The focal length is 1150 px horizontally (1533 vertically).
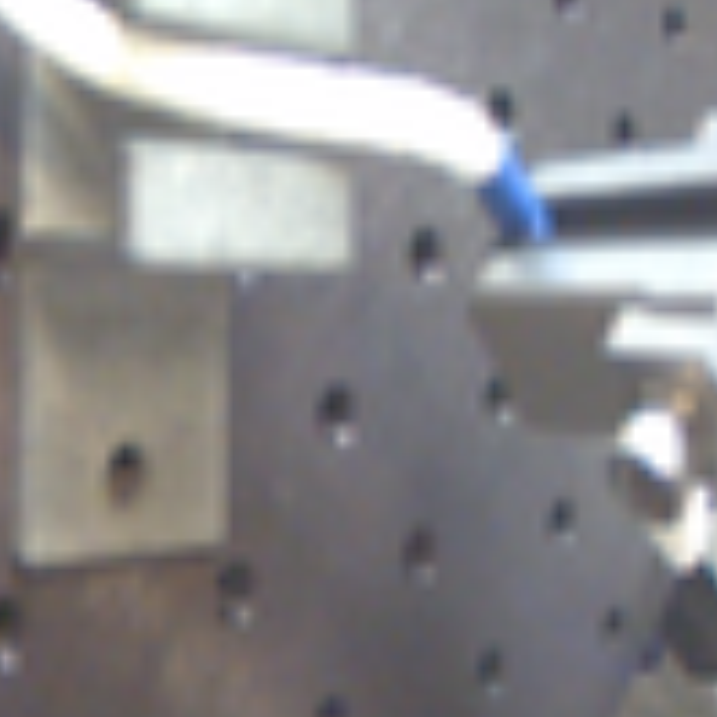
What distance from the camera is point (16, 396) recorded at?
0.13m

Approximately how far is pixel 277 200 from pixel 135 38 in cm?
1.9

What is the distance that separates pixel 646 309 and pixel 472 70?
73 mm

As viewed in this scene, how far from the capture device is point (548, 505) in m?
0.19

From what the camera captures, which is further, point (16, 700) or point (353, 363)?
point (353, 363)

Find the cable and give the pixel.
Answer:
(190, 92)

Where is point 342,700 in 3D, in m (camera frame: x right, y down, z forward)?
(-0.002, 0.038, 0.166)

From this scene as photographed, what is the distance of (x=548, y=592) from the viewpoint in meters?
0.20

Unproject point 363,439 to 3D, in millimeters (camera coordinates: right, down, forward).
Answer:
(1, 9, 165)

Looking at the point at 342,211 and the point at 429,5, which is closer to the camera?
the point at 342,211

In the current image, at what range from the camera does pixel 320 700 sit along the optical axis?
0.531ft

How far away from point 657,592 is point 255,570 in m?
0.10

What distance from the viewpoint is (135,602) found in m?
0.14

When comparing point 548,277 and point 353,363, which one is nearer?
point 548,277

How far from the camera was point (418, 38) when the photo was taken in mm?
169

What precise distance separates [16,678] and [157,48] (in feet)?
0.19

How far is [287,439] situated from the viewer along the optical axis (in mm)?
156

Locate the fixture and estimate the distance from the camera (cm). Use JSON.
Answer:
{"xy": [124, 418], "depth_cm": 13.5}

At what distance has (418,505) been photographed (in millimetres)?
173
